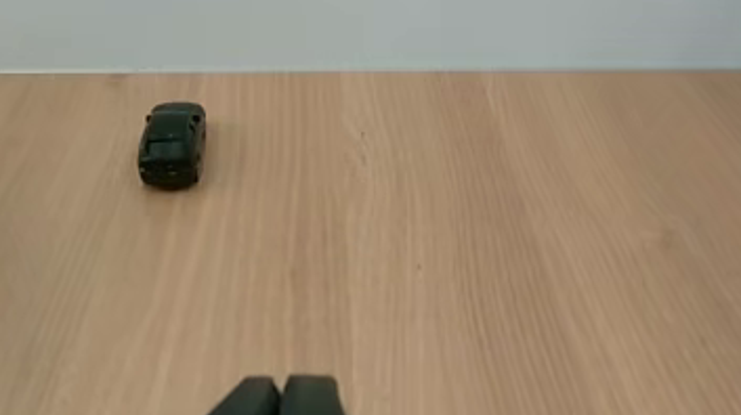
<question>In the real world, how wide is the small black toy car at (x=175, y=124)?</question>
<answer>30 mm</answer>
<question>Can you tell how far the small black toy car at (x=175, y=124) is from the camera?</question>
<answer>394 mm</answer>
